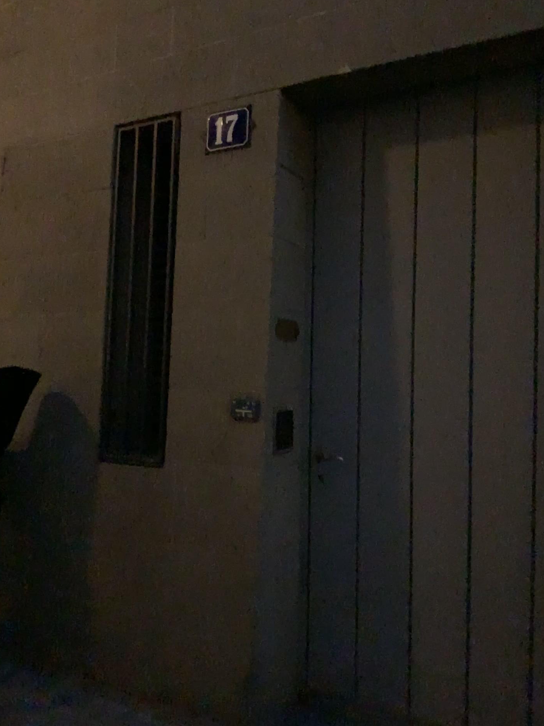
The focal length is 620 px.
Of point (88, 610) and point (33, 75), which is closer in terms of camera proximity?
point (88, 610)

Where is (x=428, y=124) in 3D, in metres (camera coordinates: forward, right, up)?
(2.24, 0.57, 0.87)

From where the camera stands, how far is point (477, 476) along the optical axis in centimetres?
215

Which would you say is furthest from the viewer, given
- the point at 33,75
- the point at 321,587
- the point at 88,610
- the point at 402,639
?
the point at 33,75

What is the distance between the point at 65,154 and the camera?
2828 millimetres

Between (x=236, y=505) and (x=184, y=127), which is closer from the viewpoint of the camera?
(x=236, y=505)

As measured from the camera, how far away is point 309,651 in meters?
2.44

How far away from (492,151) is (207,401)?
135 cm

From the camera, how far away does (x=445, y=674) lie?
220cm

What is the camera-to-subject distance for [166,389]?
2458 mm

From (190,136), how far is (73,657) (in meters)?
2.20

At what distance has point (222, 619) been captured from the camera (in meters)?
2.27

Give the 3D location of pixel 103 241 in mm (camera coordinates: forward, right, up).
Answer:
(2661, -728, 524)

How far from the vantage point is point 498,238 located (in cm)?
211

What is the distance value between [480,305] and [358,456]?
71cm

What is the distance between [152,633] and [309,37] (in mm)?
2316

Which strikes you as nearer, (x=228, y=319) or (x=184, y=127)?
(x=228, y=319)

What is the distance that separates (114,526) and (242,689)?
0.80 meters

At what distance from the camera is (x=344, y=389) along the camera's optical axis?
2389 millimetres

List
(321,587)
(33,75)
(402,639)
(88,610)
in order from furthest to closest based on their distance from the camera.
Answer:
1. (33,75)
2. (88,610)
3. (321,587)
4. (402,639)

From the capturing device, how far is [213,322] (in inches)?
93.1

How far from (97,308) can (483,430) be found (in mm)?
1653

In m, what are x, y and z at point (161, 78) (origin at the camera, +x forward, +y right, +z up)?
(2.56, -0.46, 1.18)
